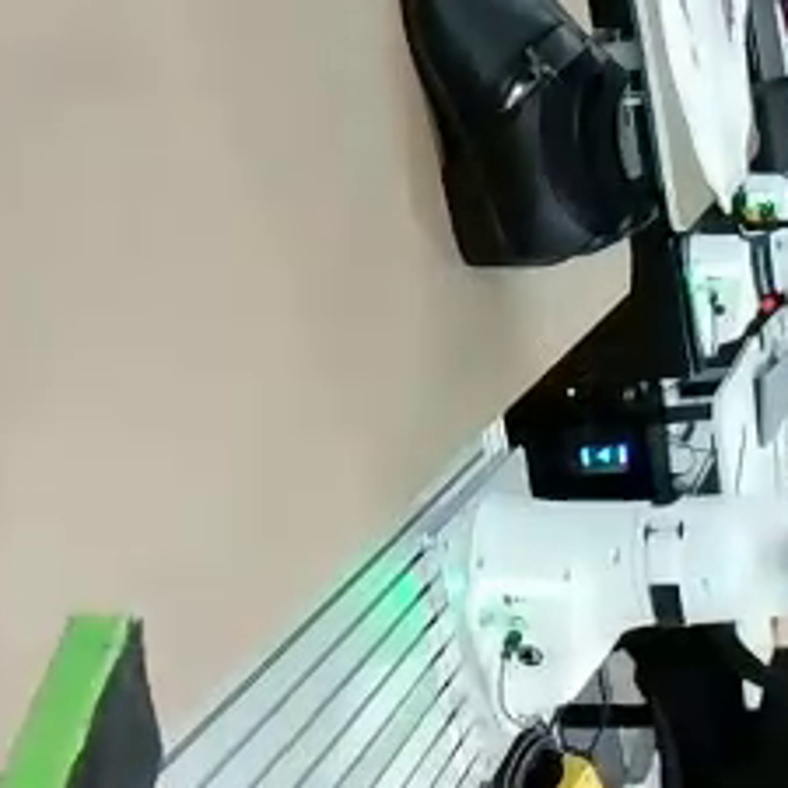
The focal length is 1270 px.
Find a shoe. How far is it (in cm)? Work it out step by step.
Pixel: (523, 92)
Endpoints: (419, 72), (586, 33)
Size in pixels = √((586 − 419)² + (72 − 33)²) = 171 px
Physical size ≈ 10.7 cm
Depth = focal length × physical size / size in pixels = 1270 × 10.7 / 171 = 79.5 cm
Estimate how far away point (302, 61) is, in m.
0.620
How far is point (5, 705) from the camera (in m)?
0.366
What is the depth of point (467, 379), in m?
0.782
